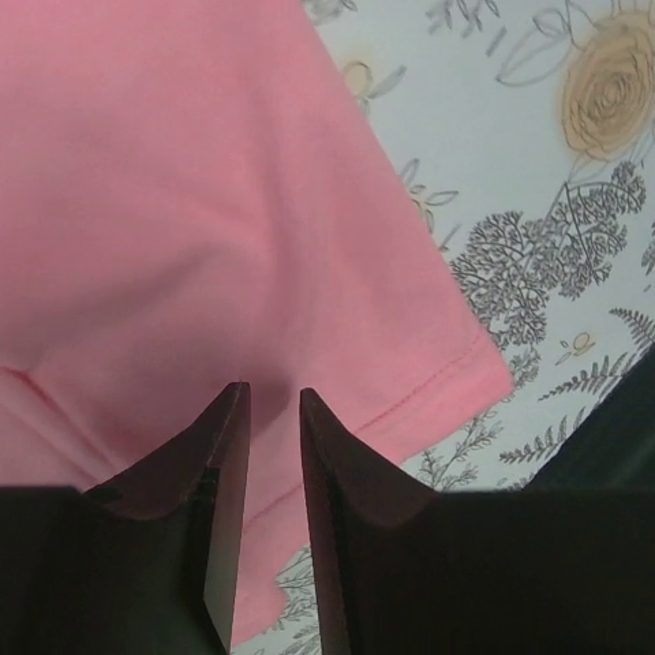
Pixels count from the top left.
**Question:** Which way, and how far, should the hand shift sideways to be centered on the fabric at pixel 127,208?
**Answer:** Left 34 millimeters

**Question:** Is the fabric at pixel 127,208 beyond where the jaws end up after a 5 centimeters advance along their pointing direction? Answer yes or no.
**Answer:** No

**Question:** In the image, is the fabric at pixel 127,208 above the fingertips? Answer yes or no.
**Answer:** Yes

